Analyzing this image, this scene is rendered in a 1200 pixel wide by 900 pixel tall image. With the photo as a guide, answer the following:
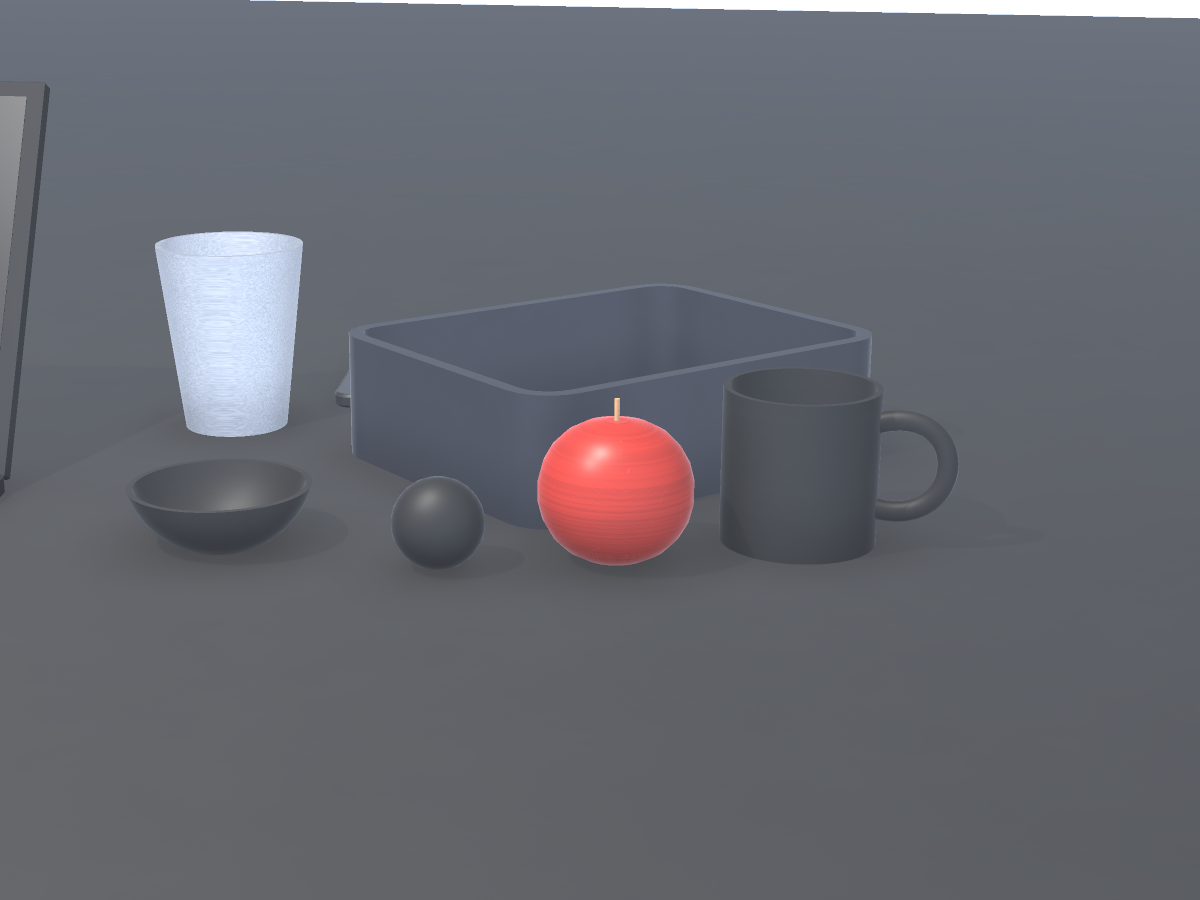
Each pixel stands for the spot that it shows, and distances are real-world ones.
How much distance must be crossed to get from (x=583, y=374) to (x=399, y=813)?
53.8 cm

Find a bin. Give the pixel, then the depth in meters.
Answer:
(561,352), 1.128 meters

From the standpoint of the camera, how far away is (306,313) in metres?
1.393

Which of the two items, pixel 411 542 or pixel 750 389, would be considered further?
pixel 750 389

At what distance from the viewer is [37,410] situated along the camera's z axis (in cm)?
112.3

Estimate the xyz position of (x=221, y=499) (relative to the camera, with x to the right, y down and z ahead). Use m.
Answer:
(-0.185, 0.024, 0.925)

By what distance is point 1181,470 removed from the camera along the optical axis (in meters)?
1.029

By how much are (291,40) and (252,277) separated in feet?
10.229

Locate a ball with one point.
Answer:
(437, 523)

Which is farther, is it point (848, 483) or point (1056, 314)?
point (1056, 314)

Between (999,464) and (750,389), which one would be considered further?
(999,464)

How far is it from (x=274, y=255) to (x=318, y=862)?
51.2 cm

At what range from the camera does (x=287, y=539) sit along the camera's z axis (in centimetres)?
90.3

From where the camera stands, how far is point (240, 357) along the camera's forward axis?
1.056 m

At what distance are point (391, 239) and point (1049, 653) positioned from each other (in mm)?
1030

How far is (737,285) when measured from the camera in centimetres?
151.1

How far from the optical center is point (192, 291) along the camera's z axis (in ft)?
3.419

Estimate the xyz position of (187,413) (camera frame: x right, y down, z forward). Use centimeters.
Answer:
(-23.6, -2.1, 108.2)

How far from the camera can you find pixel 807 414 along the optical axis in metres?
0.856
